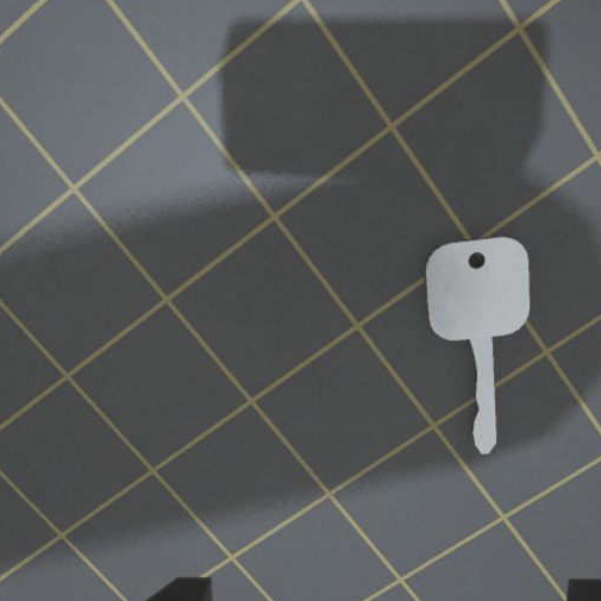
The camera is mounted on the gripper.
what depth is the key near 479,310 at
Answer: Roughly 13.3 centimeters.
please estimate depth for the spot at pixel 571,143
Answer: Roughly 12.6 centimeters.
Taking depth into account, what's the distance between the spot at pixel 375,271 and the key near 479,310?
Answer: Roughly 2.7 centimeters.
